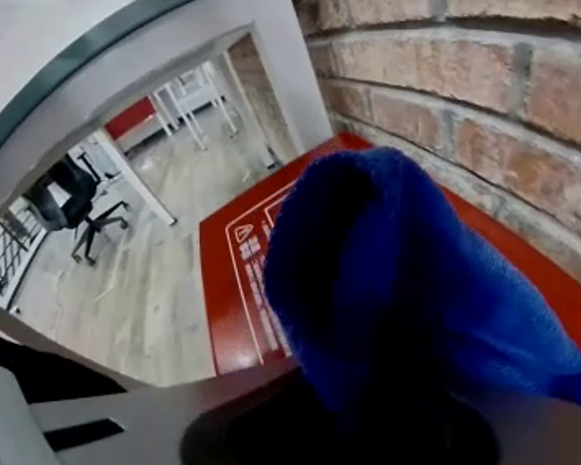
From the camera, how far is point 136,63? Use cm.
It's 23.2 centimetres away.
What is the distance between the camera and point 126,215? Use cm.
204.7 centimetres.
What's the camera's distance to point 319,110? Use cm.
33.2 centimetres from the camera.
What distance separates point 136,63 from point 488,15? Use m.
Looks like 0.326 metres.
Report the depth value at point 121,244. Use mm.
Maybe 1713 millimetres.
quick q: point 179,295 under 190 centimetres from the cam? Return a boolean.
true
